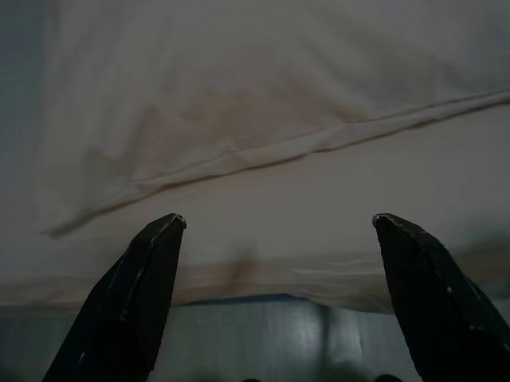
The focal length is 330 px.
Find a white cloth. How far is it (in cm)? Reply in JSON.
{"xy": [167, 91], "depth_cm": 22.9}
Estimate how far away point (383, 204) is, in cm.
26.7
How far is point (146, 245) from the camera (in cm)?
8.5
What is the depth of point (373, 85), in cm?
23.6
